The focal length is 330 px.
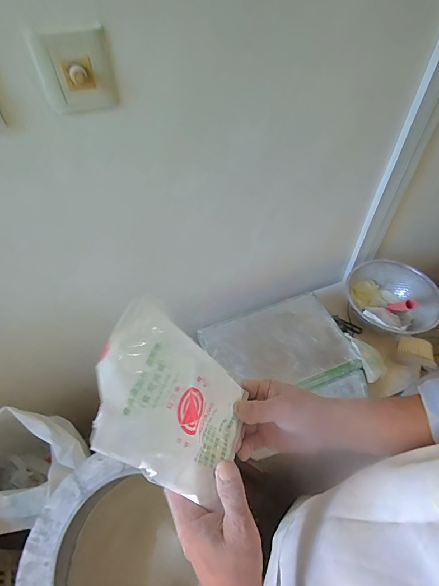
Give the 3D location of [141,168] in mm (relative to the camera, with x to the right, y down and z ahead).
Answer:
(-172, -277, 732)

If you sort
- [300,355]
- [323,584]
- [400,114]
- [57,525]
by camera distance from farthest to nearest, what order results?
[400,114], [300,355], [57,525], [323,584]

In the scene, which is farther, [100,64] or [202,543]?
[100,64]

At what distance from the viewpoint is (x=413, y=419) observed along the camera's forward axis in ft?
1.148

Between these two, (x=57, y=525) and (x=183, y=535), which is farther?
(x=57, y=525)

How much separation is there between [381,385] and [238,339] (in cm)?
41.0

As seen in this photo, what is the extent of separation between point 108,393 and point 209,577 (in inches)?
6.65

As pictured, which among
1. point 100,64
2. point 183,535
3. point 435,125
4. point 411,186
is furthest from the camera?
point 411,186

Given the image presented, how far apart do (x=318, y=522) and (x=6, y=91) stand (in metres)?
0.601

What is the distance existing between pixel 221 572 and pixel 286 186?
787 mm

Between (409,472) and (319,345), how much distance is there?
0.546 metres

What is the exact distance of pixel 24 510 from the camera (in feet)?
2.112

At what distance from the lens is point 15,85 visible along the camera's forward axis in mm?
411

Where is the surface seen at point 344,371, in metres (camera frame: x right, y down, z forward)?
(0.282, 0.177, 0.743)

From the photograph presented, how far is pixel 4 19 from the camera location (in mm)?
367

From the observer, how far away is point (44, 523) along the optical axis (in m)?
0.552

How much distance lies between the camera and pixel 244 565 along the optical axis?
0.266m

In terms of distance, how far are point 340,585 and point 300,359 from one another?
0.543 metres

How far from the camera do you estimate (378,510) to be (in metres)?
0.250

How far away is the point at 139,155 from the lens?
70.7 centimetres

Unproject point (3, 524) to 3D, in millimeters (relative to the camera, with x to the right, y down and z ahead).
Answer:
(-430, 461, 656)

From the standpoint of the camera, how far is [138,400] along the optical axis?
0.893 ft
